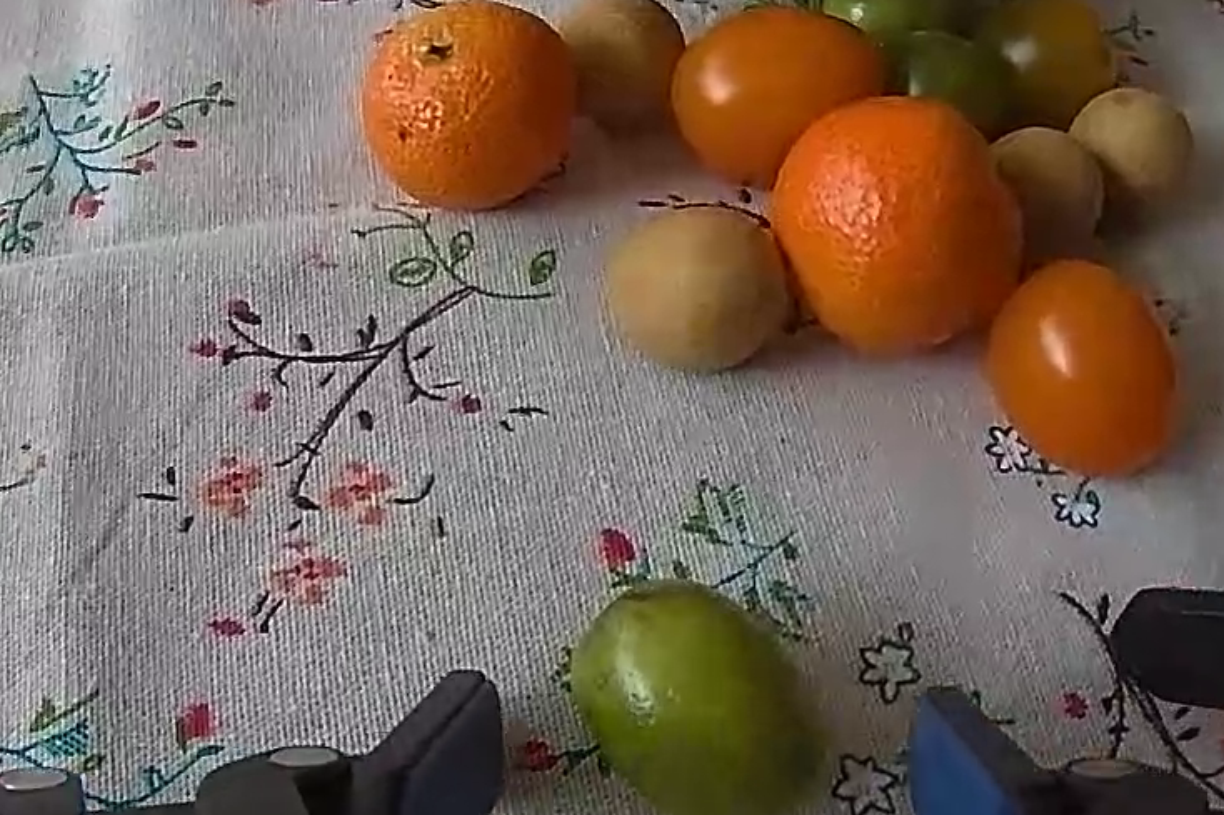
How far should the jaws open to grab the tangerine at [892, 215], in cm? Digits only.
4

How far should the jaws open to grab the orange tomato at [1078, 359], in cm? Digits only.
3

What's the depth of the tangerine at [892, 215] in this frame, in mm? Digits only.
180

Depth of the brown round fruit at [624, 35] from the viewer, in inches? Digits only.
8

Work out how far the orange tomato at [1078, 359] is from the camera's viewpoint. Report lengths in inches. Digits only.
7

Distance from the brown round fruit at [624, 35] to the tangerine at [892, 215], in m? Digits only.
0.07

